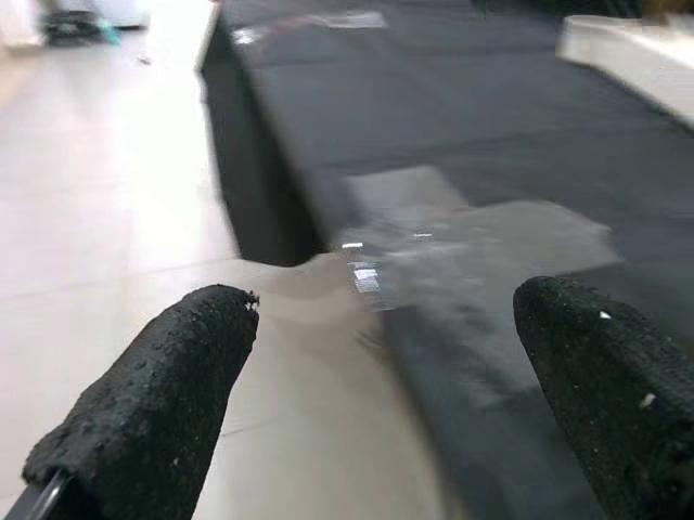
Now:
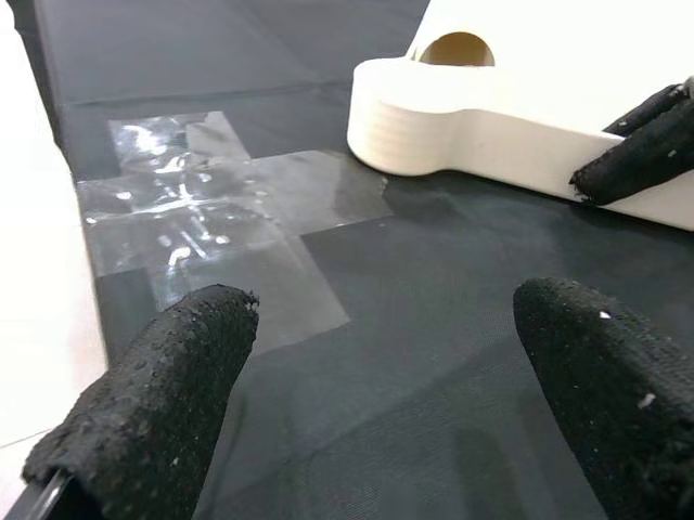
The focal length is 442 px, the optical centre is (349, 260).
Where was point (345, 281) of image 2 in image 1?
hidden
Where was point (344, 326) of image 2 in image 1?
hidden
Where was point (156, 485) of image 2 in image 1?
on the gripper
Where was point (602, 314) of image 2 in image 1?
on the gripper
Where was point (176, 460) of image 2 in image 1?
on the gripper
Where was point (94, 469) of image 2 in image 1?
on the gripper
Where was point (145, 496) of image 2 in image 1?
on the gripper
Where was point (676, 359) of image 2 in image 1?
on the gripper
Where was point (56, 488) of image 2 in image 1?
on the gripper
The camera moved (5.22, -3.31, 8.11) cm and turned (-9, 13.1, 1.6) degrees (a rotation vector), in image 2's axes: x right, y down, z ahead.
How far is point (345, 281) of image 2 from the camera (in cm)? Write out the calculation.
In image 1: hidden, so can't triangulate
Estimated depth ≈ 18.5 cm
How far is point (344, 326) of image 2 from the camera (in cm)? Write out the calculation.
In image 1: hidden, so can't triangulate
Estimated depth ≈ 16.9 cm
